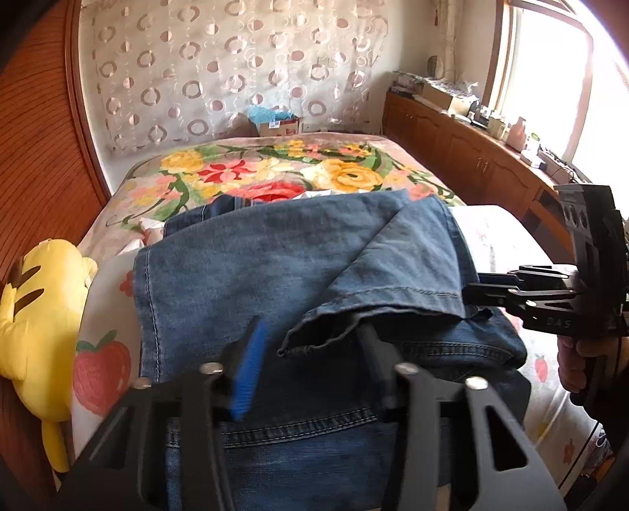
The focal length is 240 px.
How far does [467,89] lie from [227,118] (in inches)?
73.11

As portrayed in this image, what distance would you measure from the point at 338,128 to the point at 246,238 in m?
1.982

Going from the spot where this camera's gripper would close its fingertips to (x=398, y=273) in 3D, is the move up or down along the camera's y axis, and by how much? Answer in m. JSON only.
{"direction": "up", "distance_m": 0.029}

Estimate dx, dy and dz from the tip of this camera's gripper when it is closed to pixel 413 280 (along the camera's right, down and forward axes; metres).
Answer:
(0.065, -0.025, 0.009)

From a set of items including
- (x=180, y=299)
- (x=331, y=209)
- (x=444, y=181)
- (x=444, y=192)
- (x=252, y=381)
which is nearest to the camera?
(x=252, y=381)

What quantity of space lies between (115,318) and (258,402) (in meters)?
0.165

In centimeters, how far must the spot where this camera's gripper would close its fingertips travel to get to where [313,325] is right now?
0.4

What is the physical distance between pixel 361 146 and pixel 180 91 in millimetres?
1340

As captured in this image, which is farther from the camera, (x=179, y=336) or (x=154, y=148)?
(x=154, y=148)

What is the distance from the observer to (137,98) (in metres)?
1.108

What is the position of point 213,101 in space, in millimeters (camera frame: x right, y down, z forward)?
(-684, -1189, 1384)

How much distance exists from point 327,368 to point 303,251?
0.088 m

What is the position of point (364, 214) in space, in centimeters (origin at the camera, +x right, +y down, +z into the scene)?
(4.9, -4.3, 20.1)

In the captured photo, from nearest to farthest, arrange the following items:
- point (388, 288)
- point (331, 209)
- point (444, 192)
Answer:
point (388, 288), point (331, 209), point (444, 192)

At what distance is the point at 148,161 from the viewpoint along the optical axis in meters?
0.919

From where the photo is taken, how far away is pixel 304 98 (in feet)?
5.174

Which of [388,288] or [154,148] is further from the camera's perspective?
[154,148]

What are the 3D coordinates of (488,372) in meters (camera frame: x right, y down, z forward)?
(0.136, 0.081, 0.133)

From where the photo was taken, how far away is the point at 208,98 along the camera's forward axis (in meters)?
1.350

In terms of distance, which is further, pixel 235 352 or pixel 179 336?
pixel 179 336

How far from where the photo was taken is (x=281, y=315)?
0.156m

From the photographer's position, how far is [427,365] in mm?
137

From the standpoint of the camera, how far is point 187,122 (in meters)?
1.420

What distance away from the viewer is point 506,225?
12.75 inches

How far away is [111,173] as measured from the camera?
4.628 ft

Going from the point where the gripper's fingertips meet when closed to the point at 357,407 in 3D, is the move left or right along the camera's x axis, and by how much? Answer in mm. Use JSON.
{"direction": "right", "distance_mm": 31}

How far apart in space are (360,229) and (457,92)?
1.939 meters
